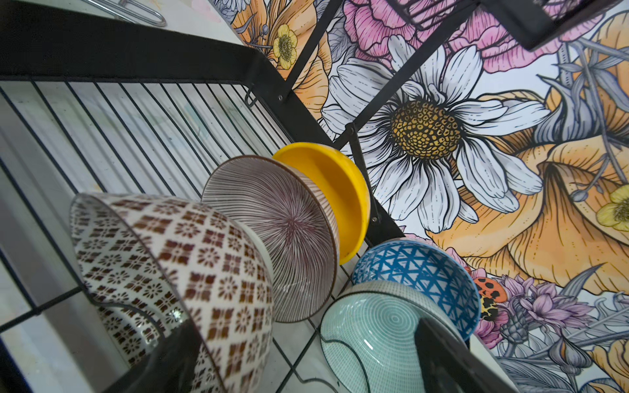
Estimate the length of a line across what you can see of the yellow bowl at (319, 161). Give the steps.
Real size ≈ 8.9 cm
Opposite edges: (302, 142), (363, 239)
Size in pixels = √((363 - 302)² + (239 - 142)²) = 115 px
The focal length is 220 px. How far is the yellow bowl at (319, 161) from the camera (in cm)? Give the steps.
Distance from the camera = focal length · real size / size in pixels = 220 · 8.9 / 115 = 17.0 cm
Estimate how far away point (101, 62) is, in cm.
18.9
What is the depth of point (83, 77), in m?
0.192
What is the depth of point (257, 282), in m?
0.093
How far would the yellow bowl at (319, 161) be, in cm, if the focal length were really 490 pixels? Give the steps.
Distance from the camera = focal length · real size / size in pixels = 490 · 8.9 / 115 = 37.9 cm
